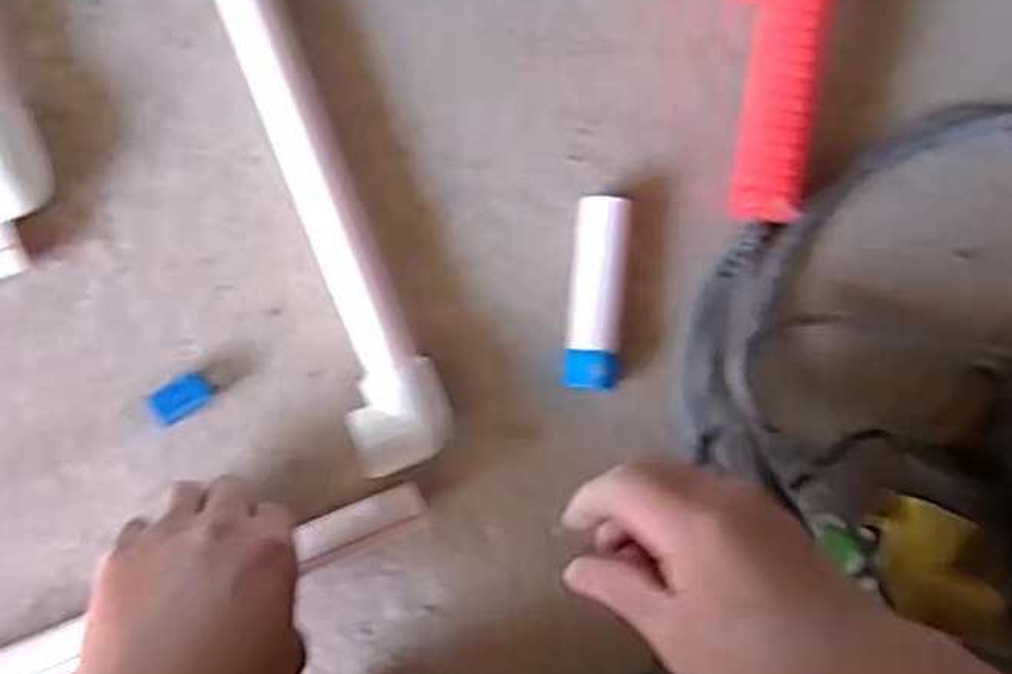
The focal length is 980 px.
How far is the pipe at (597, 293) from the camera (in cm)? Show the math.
Edges: (604, 194), (589, 391)
Physical size ≈ 10.8 cm
Size in pixels = sqrt((604 - 589)^2 + (391 - 194)^2) = 198 px
Depth = focal length * physical size / size in pixels = 980 * 10.8 / 198 = 53.5 cm
